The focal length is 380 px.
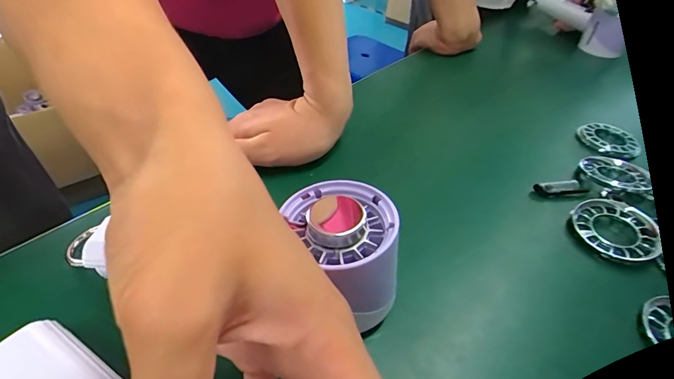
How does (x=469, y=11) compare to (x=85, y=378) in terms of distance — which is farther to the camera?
(x=469, y=11)

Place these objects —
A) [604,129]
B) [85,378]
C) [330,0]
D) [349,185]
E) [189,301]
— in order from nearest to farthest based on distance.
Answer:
1. [189,301]
2. [85,378]
3. [349,185]
4. [330,0]
5. [604,129]

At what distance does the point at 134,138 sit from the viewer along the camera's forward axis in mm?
132

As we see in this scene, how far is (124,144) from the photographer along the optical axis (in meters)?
0.134

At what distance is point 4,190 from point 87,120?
1.247 ft

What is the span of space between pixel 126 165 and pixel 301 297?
0.076m

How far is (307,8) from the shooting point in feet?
0.993

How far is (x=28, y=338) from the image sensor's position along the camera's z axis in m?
0.177

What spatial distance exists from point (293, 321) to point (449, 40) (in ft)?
1.767

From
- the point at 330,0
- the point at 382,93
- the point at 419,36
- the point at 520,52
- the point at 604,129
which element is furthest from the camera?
the point at 382,93

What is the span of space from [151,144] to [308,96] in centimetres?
21.2

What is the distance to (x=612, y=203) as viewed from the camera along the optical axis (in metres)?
0.315

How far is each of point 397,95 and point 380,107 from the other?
101 millimetres

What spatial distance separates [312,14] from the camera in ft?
0.998

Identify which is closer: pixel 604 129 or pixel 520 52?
pixel 604 129

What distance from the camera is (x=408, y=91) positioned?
1.001 metres

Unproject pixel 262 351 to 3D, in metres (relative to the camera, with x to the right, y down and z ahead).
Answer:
(-0.028, 0.061, 0.142)

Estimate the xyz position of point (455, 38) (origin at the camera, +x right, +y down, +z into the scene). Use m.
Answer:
(0.172, -0.219, 0.551)

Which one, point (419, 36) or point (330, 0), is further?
point (419, 36)

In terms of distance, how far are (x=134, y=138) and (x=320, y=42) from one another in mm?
210

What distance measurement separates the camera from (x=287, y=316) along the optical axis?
0.119 meters

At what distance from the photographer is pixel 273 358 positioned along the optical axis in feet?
0.470

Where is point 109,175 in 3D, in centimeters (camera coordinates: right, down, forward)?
(-8.3, -0.5, 13.8)
